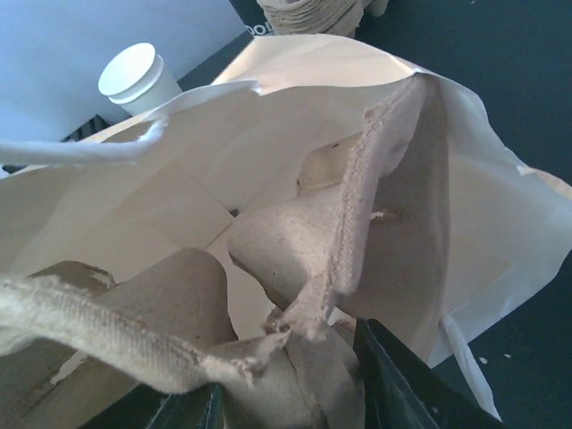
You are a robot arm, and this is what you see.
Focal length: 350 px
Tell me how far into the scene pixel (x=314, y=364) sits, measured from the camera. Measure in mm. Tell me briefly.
Measured from the camera, pixel (x=314, y=364) is 66 mm away.
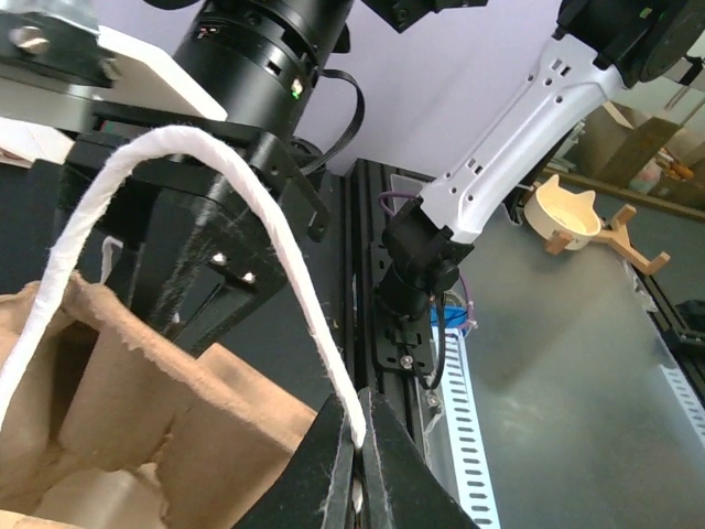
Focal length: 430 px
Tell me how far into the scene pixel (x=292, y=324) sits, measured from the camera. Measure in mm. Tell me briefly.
Measured from the camera, pixel (x=292, y=324) is 488 mm away.
